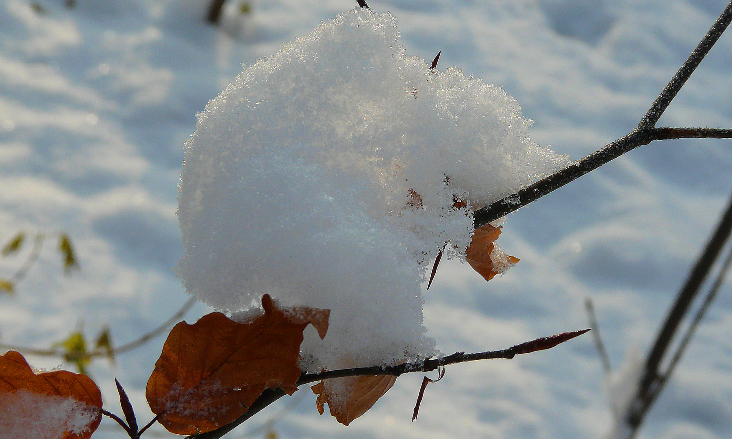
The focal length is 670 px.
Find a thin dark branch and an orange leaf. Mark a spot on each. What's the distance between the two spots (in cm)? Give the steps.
Thin dark branch: at (444, 360), depth ≈ 18.9 cm
Orange leaf: at (228, 366), depth ≈ 20.7 cm
Difference in the image plane ≈ 6.5 cm
Depth difference = 20.7 − 18.9 = 1.8 cm
Straight-line distance = √(difference in the image plane² + depth difference²) = √(6.5² + 1.8²) = 6.7 cm
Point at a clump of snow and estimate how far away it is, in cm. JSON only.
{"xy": [344, 183], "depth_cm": 21.9}
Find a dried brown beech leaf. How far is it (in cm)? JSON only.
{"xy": [354, 396], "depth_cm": 22.2}
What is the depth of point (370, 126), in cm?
22.6
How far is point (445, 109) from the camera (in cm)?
23.4
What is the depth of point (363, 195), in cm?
21.8
